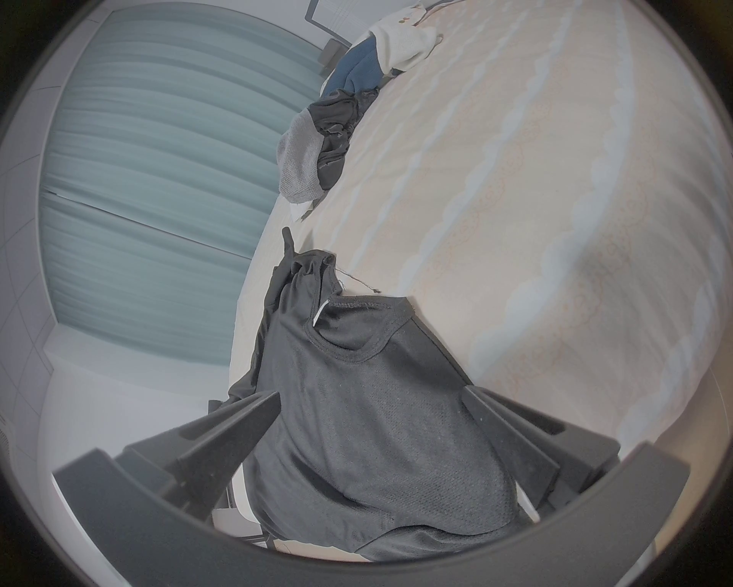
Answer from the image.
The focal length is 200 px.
Find the distance between the spot at (x=458, y=253) and the camera. I need it in m.
Answer:
0.116 m
The spot at (x=294, y=314) or the spot at (x=402, y=475): which one is nearer the camera?
Answer:
the spot at (x=402, y=475)
Is the spot at (x=333, y=394) farther from the camera than the spot at (x=380, y=420)?
Answer:
yes
What's the range from the camera to the spot at (x=217, y=159) in m?
Answer:
1.012 m
What depth does the camera see the spot at (x=240, y=313) at in m?
Answer:
1.044 m
Judging from the image, how far is the spot at (x=333, y=394) from the spot at (x=240, y=313) in m?
Answer:
1.120 m
